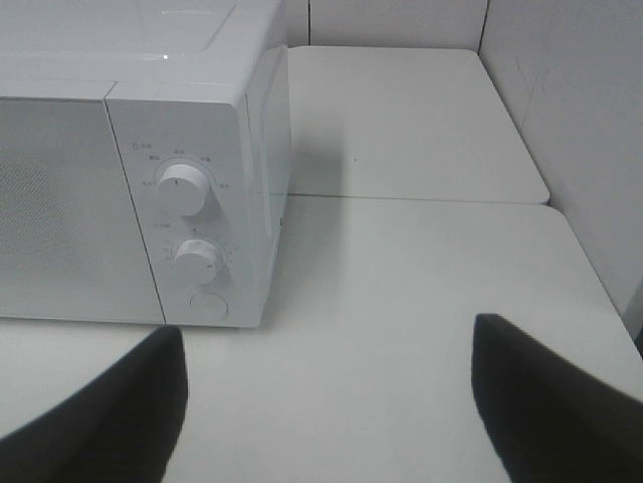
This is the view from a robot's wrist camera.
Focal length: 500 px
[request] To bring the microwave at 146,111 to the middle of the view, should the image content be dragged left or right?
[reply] Right
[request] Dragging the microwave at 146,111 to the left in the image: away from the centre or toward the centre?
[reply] Away from the centre
